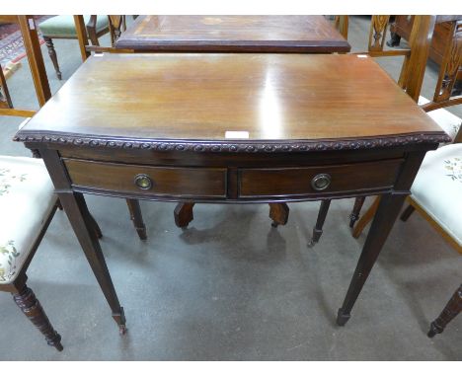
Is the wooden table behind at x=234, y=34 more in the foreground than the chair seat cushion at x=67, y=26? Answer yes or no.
yes
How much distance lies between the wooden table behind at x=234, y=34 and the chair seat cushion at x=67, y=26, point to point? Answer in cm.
159.0 centimetres
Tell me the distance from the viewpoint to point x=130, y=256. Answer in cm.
161.6 centimetres
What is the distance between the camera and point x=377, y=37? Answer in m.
1.600 metres
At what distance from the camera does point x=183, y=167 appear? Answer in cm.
93.5 centimetres
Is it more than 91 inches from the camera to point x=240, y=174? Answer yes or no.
no
